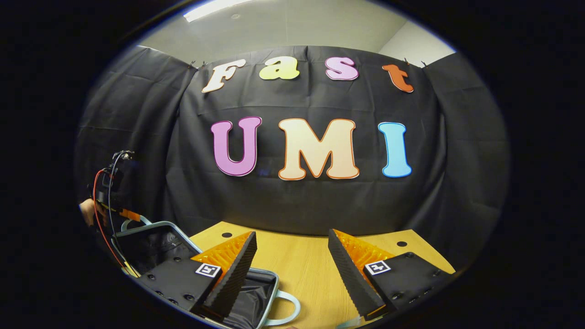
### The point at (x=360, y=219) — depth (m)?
0.635 metres.

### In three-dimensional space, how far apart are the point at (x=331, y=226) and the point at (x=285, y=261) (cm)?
29.9 centimetres.

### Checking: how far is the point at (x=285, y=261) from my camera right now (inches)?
18.5 inches.

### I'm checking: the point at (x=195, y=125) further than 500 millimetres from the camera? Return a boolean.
True

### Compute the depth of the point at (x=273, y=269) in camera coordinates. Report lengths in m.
0.409 metres.

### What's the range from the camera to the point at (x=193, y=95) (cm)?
76.0 centimetres.

